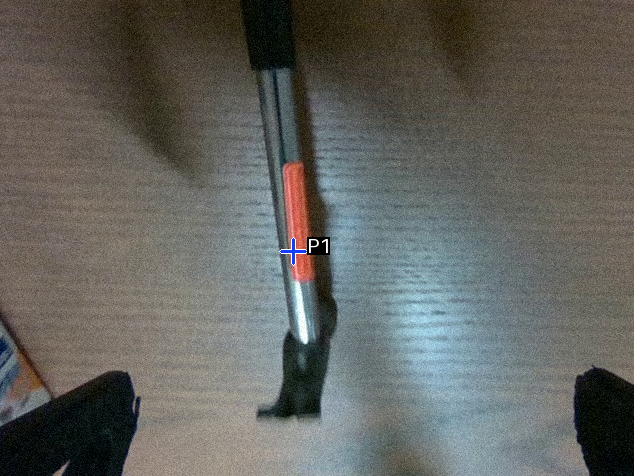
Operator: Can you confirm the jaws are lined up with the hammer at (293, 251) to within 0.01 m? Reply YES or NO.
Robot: NO
